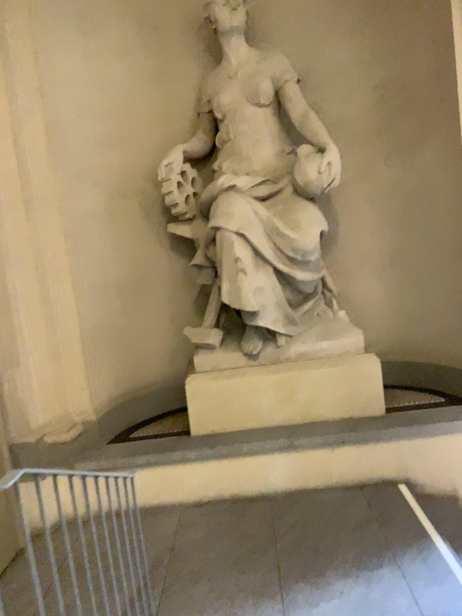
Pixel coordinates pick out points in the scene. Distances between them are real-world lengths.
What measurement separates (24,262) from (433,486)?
3.60 meters

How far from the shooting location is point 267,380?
4.11 metres

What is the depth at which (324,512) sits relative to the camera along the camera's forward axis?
366cm

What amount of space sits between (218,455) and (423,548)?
1.49 meters

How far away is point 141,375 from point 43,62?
2.76 meters

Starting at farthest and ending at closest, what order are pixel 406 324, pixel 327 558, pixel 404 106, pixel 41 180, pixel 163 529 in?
pixel 406 324 → pixel 404 106 → pixel 41 180 → pixel 163 529 → pixel 327 558

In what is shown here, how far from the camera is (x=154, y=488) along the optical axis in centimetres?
403

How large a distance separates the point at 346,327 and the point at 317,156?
1408mm

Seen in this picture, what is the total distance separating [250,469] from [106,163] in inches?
114

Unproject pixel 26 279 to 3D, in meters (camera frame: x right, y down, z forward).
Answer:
(-1.57, -0.21, 3.94)

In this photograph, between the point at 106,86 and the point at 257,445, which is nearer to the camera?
the point at 257,445

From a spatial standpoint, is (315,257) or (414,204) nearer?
(315,257)

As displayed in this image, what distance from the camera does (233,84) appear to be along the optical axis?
4.37 m

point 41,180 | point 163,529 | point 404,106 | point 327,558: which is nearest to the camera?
point 327,558

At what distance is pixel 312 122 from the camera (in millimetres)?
4121

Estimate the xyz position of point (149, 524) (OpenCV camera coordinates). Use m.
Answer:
(-0.60, 1.59, 3.75)

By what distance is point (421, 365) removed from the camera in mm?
4719

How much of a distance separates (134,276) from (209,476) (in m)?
1.94

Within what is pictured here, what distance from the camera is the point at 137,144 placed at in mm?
4871

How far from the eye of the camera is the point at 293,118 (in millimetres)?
4176

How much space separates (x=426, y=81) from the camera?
416 centimetres

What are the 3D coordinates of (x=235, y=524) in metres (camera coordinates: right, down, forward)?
(0.03, 1.55, 3.66)

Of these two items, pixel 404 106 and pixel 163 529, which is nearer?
pixel 163 529
